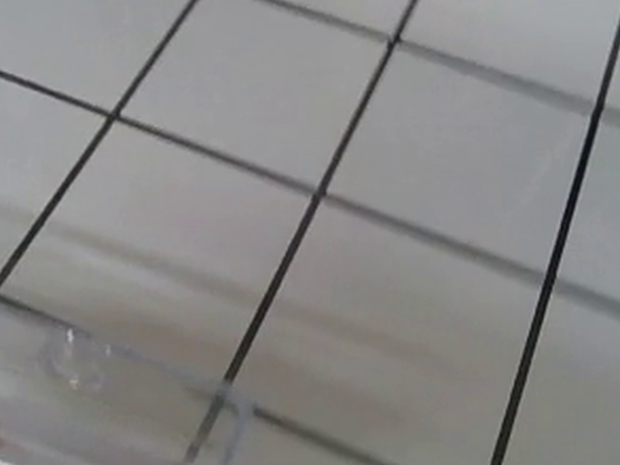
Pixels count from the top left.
what depth is the point at (500, 277) at
(Unit: centimetres) Round it. Number only. 34
So which is further, the point at (396, 176) or the point at (24, 425)? point at (396, 176)
Checking: how far is the point at (320, 123) from my camera right now? (Unit: centimetres) Round it. Number only. 38
is the point at (534, 449) closer than 20 centimetres to the camera
Reply YES or NO. NO
What is the true 3D distance from the point at (24, 425) to the point at (320, 123)? (Unit: centimetres) Round it. Number only. 18
Depth reading at the point at (333, 254)? (Unit: centimetres) Round it. Number only. 34
Is the point at (335, 419) more than 50 centimetres from where the picture was taken? Reply YES or NO. NO
